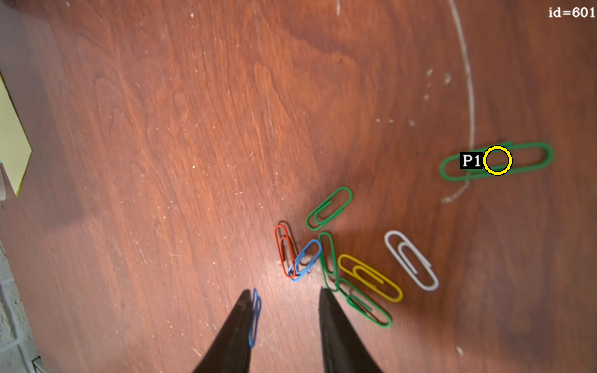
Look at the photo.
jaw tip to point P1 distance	9.3 centimetres.
